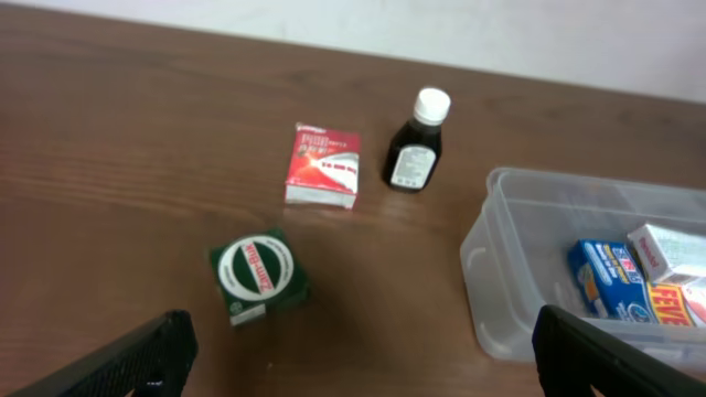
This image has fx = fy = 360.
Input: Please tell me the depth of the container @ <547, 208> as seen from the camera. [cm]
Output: About 30.6 centimeters
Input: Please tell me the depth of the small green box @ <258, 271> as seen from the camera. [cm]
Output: About 27.8 centimeters
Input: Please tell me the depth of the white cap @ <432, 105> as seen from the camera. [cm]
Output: About 31.7 centimeters
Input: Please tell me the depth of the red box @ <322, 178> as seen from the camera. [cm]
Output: About 34.6 centimeters
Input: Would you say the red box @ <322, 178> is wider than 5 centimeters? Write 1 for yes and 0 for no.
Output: 1
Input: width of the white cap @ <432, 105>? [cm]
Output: About 3.0 centimeters
